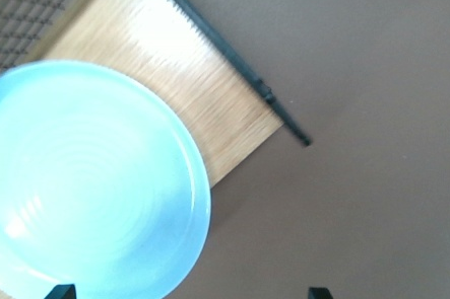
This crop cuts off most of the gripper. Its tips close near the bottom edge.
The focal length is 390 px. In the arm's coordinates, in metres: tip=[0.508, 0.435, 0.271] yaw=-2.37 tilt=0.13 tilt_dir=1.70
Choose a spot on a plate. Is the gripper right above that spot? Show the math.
Plate: at (73, 178)
Spot straight below the gripper: (229, 153)
Error right in the picture ≈ -0.101 m
Error up in the picture ≈ 0.018 m (measured parallel to the ground, though from here the point appears below the landing spot)
Picture right, in the arm's axes = (cos(yaw), sin(yaw)) = (cos(-2.37), sin(-2.37)) = (-0.717, -0.697)
Picture up, in the arm's axes = (-sin(yaw), cos(yaw)) = (0.697, -0.717)
Move = error right × picture right + error up × picture up = -0.101 × (-0.717, -0.697) + 0.018 × (0.697, -0.717) = (0.085, 0.057) m
New position = tip + move = (0.508, 0.435) + (0.085, 0.057) = (0.593, 0.492) m
Distance to move = √(0.085² + 0.057²) = 0.102 m
Lined up (within 0.02 m)? 0.102 ≥ 0.02, so no
